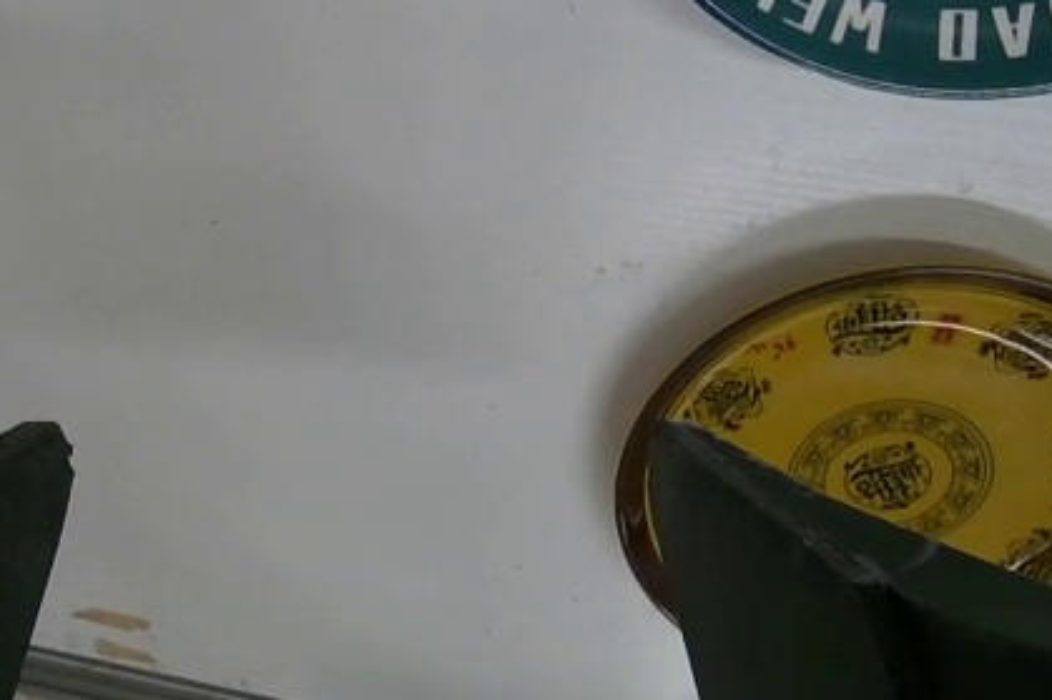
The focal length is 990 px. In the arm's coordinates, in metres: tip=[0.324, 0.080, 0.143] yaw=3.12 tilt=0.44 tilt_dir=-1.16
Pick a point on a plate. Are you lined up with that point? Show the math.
Plate: at (992, 410)
Going straight down, the gripper lands at: (458, 168)
Error right in the picture: about 0.147 m
Error up in the picture: about -0.059 m
Picture right, in the arm's axes = (cos(yaw), sin(yaw)) = (cos(3.12), sin(3.12)) = (-1.000, 0.022)
Picture up, in the arm's axes = (-sin(yaw), cos(yaw)) = (-0.022, -1.000)
Move = error right * picture right + error up * picture up = 0.147 * (-1.000, 0.022) + (-0.059) * (-0.022, -1.000) = (-0.146, 0.062) m
Goal = tip + move = (0.324, 0.080) + (-0.146, 0.062) = (0.178, 0.142) m
Length of the move = sqrt((-0.146)^2 + 0.062^2) = 0.159 m
Lined up (within 0.02 m)? 0.159 >= 0.02, so no
